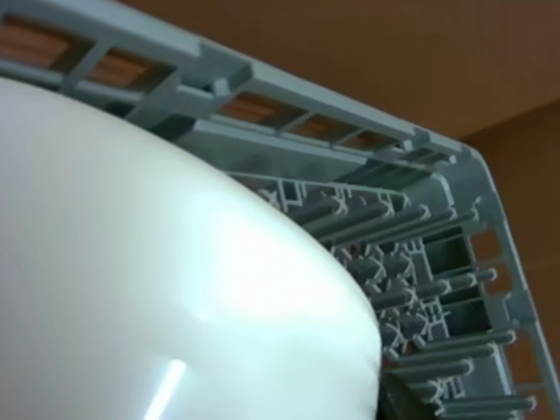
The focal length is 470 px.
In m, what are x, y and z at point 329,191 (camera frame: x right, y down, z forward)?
(0.039, -0.014, 0.360)

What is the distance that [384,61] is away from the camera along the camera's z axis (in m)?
0.366

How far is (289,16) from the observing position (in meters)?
0.289

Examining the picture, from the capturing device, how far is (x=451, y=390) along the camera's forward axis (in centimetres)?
41.8

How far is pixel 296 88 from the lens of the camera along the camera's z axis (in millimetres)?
231

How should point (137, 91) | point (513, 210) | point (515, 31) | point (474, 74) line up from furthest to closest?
point (513, 210), point (474, 74), point (515, 31), point (137, 91)

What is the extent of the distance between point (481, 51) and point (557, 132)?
9.91 inches

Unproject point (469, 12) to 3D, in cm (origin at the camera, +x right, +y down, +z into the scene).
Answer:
(13.5, -14.0, 32.8)

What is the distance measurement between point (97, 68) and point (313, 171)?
174 mm

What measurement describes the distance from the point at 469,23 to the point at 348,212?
0.166 m

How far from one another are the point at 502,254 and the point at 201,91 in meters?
0.336

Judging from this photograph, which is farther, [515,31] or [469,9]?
[515,31]

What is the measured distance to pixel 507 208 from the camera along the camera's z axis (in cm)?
60.1

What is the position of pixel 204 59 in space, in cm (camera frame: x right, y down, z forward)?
(-3.0, -6.0, 19.1)

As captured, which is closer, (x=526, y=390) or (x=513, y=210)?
(x=526, y=390)

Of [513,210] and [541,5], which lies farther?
[513,210]

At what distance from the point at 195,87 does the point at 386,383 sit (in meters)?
0.157

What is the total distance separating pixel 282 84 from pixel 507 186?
0.485 meters

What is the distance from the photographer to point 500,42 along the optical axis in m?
0.378

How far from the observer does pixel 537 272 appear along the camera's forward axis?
57.7 cm

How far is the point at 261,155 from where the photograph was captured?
0.273 meters

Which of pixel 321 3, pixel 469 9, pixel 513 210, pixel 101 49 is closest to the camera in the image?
pixel 101 49

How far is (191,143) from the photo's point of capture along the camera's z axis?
23.7 cm
